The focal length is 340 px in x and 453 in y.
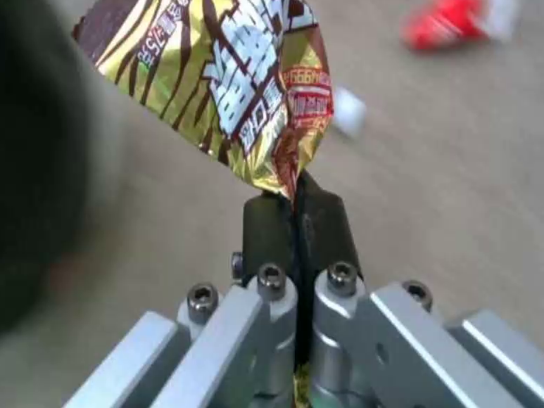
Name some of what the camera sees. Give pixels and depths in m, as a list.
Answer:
- yellow printed snack wrapper [224, 70]: 0.111 m
- red-and-white packet [464, 1]: 0.395 m

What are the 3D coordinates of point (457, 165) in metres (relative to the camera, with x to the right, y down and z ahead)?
(0.185, -0.029, 0.351)

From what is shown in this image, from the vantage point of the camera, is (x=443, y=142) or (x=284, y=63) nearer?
(x=284, y=63)

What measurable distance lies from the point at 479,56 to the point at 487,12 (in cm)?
3.8

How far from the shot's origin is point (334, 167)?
14.82 inches

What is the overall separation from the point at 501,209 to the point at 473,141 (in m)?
0.06

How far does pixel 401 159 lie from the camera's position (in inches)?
14.39

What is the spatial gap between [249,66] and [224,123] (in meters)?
0.02

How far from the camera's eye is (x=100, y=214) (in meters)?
0.41

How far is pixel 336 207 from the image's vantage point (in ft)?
0.39

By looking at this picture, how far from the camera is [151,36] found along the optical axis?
0.11 meters

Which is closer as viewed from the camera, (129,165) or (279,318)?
(279,318)

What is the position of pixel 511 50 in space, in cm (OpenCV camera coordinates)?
(27.1, -13.1, 39.8)

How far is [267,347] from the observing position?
8.7cm

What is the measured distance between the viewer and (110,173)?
0.43m

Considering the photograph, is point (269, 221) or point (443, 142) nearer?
point (269, 221)

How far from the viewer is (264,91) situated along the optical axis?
0.372ft

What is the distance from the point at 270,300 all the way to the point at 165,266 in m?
0.30
